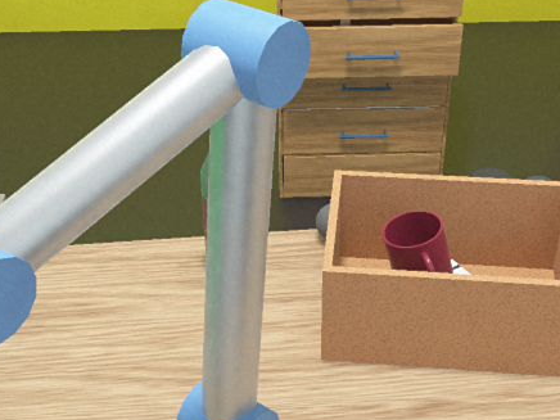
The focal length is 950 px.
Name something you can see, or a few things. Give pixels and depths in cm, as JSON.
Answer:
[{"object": "mug", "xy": [415, 234], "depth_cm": 145.3}]

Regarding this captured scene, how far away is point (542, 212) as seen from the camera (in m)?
1.516

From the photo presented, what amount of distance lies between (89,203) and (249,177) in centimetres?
18.1

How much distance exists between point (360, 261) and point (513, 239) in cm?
25.4

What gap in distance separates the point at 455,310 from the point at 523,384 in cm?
15.8

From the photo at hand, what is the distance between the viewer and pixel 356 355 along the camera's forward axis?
1403 mm

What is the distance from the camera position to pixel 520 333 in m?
1.343

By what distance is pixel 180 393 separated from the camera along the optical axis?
1.363 m

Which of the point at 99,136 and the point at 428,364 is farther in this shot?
the point at 428,364

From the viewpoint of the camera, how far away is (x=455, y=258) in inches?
62.55

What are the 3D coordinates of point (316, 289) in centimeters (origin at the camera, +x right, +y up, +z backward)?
(6.0, -13.0, -154.9)

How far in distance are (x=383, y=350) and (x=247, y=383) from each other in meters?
0.355

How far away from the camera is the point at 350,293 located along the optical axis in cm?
133.6

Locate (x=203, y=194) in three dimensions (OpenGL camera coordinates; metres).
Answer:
(-0.121, 0.024, -1.502)

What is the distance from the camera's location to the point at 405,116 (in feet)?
9.602

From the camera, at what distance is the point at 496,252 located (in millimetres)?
1572
